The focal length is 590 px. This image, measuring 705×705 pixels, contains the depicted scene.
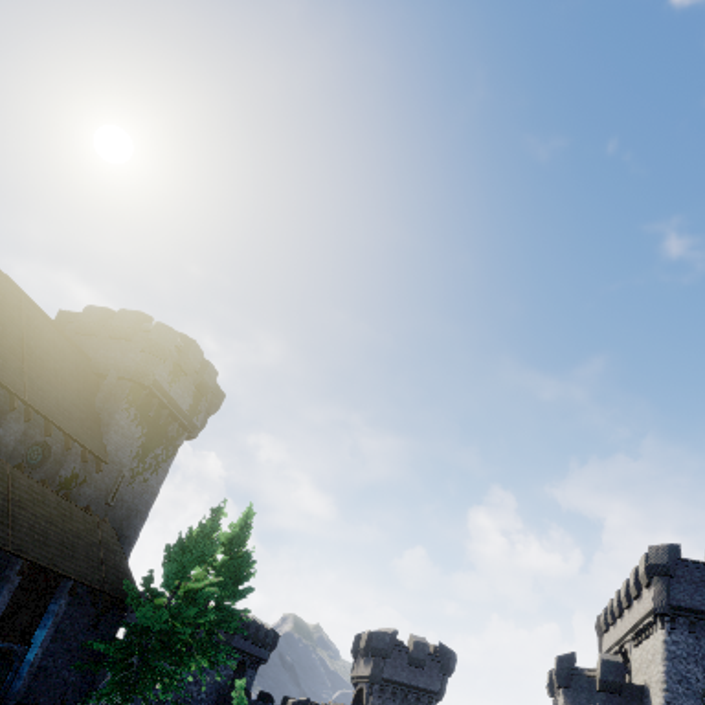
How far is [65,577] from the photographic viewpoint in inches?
983

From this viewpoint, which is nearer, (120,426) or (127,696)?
(127,696)

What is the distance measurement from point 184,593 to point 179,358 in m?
13.6

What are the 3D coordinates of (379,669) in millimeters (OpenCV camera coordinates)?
(2011, 23272, 40292)

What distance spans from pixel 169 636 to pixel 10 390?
1265 cm

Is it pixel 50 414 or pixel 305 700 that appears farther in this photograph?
pixel 305 700

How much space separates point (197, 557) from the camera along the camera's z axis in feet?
92.8

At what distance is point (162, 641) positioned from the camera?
26.7 meters

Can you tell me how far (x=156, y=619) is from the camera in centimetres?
2567

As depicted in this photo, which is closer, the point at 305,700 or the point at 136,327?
the point at 136,327

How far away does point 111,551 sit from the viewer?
2933cm

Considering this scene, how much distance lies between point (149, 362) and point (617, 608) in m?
35.4

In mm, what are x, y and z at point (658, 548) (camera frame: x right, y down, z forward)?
(17808, 11414, 30827)

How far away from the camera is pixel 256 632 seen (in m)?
56.2

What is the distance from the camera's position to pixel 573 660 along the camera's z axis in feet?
111

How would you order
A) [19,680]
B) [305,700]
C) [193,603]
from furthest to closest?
[305,700] > [193,603] > [19,680]

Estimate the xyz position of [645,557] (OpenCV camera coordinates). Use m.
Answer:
(17.87, 12.52, 32.32)

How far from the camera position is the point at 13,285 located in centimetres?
3022

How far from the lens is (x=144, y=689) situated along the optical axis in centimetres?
2481

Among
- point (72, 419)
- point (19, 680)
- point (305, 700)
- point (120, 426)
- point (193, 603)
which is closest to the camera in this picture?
point (19, 680)

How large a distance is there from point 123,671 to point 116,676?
1.25 feet

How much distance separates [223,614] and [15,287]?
18.6 m

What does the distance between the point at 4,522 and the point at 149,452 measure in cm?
1238
